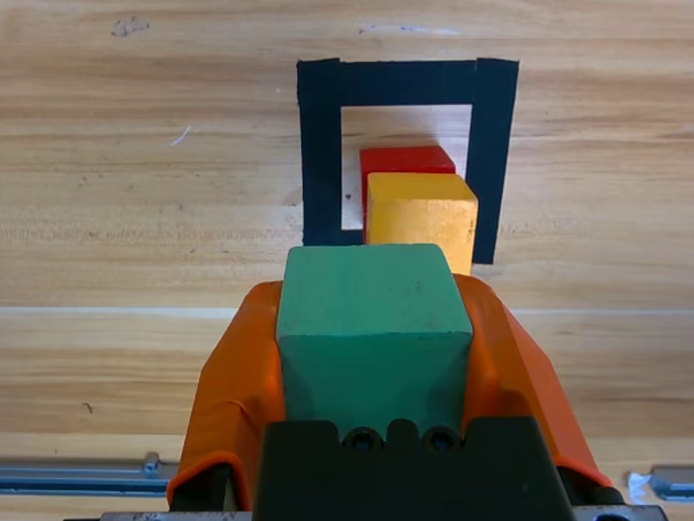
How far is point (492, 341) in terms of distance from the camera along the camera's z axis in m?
0.111

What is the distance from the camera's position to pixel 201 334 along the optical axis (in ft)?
0.994

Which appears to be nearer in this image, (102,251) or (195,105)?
(195,105)

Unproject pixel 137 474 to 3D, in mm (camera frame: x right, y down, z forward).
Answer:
(-134, 137, 331)

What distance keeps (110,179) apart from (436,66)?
0.170m

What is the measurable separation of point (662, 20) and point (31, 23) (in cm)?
28.6

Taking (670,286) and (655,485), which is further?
(655,485)

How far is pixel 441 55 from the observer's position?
246 millimetres

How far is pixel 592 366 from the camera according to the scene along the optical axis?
31.3 cm

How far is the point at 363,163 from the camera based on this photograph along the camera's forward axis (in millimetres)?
245

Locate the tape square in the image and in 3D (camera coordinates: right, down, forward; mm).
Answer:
[319,143], at (-14, -58, 261)

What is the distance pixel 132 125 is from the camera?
0.843 ft

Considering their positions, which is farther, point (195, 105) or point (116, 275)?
point (116, 275)

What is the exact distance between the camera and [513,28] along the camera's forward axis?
0.791 ft

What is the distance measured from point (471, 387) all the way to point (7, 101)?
10.16 inches

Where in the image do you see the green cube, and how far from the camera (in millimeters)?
(374,331), 114 millimeters

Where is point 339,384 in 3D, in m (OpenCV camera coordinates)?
(-0.002, 0.028, 0.119)

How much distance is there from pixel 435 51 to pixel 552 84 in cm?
5.8

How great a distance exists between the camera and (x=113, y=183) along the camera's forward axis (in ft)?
0.879
